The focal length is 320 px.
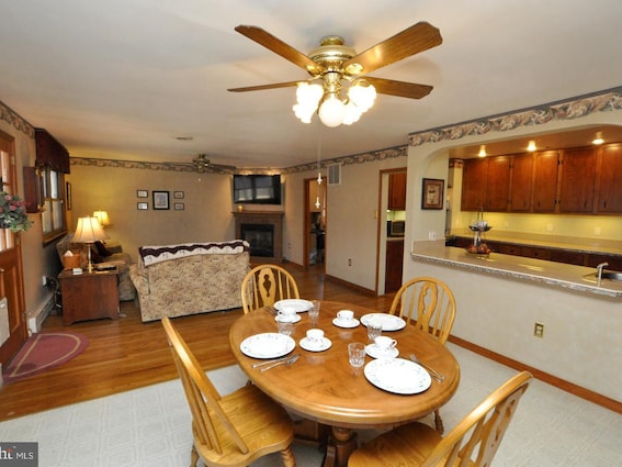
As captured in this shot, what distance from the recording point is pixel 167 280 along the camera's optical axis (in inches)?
150

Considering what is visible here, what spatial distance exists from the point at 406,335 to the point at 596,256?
3765 mm

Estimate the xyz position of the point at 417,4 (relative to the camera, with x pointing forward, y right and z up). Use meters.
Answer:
(1.34, 0.45, 0.97)

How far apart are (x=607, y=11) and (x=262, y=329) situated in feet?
7.32

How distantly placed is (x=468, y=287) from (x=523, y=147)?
8.55 feet

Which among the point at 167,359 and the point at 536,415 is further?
the point at 167,359

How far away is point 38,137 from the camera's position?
3812mm

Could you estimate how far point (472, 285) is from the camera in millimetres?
3238

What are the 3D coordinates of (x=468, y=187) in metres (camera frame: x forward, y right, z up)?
(5.68, 2.85, 0.83)

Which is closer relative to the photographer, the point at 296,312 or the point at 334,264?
the point at 296,312

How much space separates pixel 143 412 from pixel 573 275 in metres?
3.55

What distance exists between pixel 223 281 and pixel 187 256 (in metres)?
0.57

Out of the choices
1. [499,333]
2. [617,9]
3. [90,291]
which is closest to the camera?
[617,9]

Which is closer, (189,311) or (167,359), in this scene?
(167,359)

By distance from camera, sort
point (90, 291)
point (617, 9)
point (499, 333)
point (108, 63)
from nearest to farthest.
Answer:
1. point (617, 9)
2. point (108, 63)
3. point (499, 333)
4. point (90, 291)

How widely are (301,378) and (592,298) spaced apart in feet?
7.99

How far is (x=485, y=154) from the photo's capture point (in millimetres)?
5187

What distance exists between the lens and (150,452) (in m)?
1.87

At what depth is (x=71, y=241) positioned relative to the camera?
419 cm

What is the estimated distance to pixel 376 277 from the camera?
496cm

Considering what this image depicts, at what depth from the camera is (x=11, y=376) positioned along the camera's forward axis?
8.56ft

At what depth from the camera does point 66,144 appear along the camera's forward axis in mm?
4891

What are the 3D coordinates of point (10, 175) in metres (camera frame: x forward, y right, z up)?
(2.99, -2.81, 0.54)
